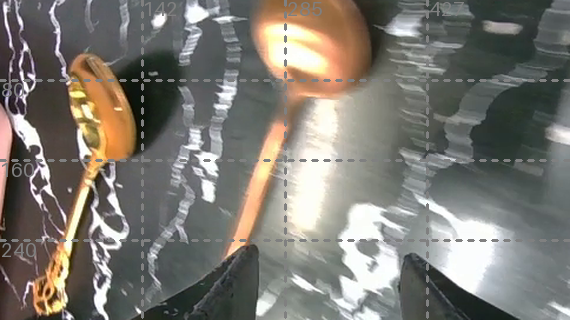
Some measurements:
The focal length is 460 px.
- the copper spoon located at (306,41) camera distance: 0.175 meters
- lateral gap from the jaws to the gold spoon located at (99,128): left: 0.109 meters
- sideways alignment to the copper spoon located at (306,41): left: 0.007 meters
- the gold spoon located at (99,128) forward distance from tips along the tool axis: 0.090 meters
